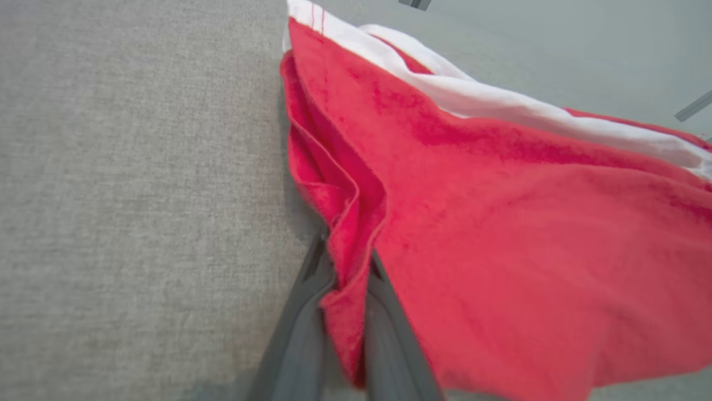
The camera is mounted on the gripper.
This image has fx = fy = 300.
more distant: the spot at pixel (x=170, y=18) or the spot at pixel (x=219, y=396): the spot at pixel (x=170, y=18)
more distant: the spot at pixel (x=81, y=327) or the spot at pixel (x=677, y=193): the spot at pixel (x=677, y=193)
more distant: the spot at pixel (x=585, y=25) or the spot at pixel (x=198, y=224): the spot at pixel (x=585, y=25)
direct distance the spot at pixel (x=585, y=25)–the spot at pixel (x=219, y=396): 36.0in
range to the spot at pixel (x=311, y=40): 5.8in
d(the spot at pixel (x=311, y=40), the spot at pixel (x=677, y=193)): 9.3in
